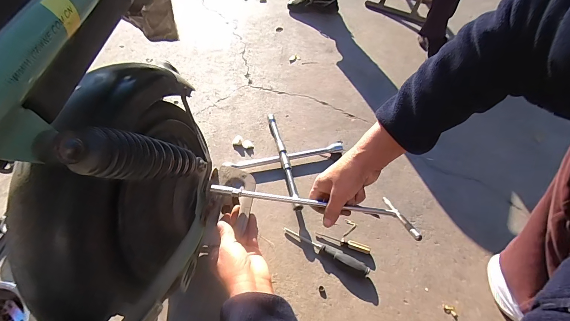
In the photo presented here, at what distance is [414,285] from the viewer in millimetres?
564

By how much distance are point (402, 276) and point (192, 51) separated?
3.173 feet

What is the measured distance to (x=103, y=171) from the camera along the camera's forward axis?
24.1 cm

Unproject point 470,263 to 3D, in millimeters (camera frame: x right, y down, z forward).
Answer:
(380, 210, 581)

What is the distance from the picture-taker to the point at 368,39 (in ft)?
3.463

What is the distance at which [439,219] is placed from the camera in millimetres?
645

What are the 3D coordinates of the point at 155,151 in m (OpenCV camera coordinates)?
(-0.135, -0.009, 0.296)

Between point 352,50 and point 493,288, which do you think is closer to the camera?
point 493,288

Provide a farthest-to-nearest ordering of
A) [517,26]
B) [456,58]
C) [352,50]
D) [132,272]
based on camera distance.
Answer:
[352,50] > [132,272] > [456,58] > [517,26]

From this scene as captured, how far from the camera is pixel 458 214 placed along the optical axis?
0.658 metres

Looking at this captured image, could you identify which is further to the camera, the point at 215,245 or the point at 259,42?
the point at 259,42

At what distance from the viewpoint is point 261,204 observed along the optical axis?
675 mm

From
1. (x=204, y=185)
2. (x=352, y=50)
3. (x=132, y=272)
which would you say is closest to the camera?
(x=132, y=272)

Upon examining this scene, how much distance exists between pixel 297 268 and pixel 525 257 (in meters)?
0.398

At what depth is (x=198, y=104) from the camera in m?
0.857

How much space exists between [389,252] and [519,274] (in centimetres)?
21.4

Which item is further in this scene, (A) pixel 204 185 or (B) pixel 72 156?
(A) pixel 204 185

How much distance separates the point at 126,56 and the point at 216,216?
831mm

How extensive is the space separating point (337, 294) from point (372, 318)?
7.4 cm

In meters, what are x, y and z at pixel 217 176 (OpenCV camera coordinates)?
(-0.107, 0.026, 0.451)

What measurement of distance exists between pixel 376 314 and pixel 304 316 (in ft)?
0.450

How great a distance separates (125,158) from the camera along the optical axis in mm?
256

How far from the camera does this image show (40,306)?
29.4cm
